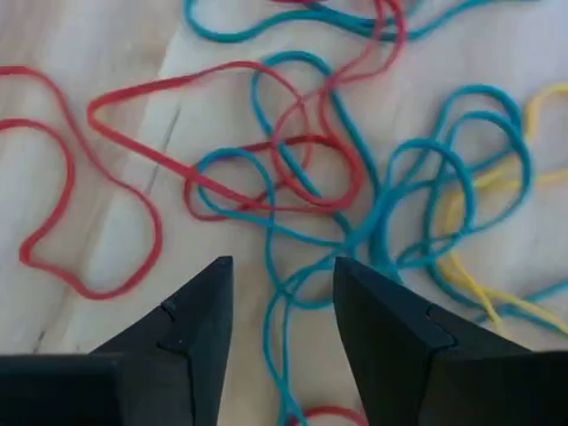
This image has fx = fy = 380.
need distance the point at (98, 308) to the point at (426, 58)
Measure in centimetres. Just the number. 14.7
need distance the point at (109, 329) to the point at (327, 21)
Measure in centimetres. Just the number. 13.5
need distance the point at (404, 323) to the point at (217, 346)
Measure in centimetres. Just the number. 3.6
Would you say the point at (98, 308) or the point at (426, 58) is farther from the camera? point at (426, 58)
